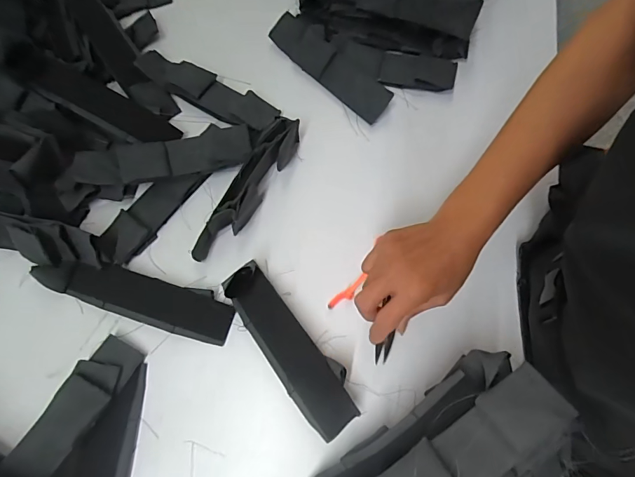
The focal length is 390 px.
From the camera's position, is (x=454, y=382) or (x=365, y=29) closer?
(x=454, y=382)

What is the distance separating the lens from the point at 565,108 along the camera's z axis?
11.95 inches

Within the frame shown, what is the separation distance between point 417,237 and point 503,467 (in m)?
0.179

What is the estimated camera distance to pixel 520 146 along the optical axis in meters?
0.313

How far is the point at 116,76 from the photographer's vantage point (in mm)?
534

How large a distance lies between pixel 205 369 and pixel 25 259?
0.792 ft

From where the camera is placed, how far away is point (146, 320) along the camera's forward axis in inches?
16.38

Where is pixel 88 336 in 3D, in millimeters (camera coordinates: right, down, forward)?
(-248, 106, 427)

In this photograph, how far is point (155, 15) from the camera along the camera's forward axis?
23.45 inches

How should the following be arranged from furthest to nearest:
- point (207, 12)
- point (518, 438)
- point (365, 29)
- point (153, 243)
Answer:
point (207, 12) → point (365, 29) → point (153, 243) → point (518, 438)

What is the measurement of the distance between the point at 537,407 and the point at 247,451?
267mm

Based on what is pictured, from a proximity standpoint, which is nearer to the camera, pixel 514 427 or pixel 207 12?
pixel 514 427

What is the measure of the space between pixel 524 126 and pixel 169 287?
37.9 cm

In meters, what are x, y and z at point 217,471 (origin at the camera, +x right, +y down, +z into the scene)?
(-0.097, 0.226, 0.385)

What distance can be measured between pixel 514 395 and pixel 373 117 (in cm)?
34.6

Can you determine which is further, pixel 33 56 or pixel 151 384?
pixel 33 56

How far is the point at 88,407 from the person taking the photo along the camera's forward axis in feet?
1.231

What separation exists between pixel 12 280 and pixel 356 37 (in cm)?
51.3

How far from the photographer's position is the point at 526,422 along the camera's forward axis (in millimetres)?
276

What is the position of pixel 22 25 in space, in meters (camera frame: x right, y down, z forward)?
(-0.372, -0.269, 0.494)

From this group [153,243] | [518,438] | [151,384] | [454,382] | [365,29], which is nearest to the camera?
[518,438]

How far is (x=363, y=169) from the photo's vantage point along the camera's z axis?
1.631 feet

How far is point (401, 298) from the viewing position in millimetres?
316
